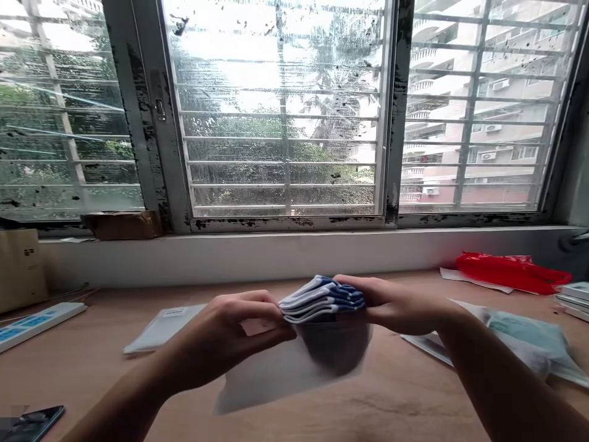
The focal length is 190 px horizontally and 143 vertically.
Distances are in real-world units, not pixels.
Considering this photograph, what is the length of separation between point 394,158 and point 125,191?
95.3 cm

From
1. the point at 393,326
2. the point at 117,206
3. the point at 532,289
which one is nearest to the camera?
the point at 393,326

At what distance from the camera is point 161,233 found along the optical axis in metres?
0.74

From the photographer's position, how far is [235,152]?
27.13 inches

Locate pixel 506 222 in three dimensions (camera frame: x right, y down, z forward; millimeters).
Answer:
(999, 7, 804)

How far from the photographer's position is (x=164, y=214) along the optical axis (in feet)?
2.38

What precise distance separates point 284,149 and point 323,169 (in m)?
0.16

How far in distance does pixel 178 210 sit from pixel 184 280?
323 mm

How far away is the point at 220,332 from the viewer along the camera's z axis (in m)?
0.18

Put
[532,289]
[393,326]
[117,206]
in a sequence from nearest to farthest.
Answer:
1. [393,326]
2. [532,289]
3. [117,206]

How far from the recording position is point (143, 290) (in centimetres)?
76.0

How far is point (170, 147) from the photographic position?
2.226 ft

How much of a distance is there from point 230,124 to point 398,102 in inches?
213.78

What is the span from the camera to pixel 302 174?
70.5 cm

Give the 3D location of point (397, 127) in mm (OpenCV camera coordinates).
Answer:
(359, -429, 636)

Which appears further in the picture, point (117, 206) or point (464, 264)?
point (117, 206)

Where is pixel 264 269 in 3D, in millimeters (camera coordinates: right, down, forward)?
(-112, 248, 757)

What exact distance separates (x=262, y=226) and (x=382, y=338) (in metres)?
0.55

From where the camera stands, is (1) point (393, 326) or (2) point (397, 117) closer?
(1) point (393, 326)

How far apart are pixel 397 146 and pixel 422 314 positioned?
719 millimetres

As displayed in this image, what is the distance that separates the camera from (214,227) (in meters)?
0.74

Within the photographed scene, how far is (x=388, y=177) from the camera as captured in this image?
69.0 centimetres
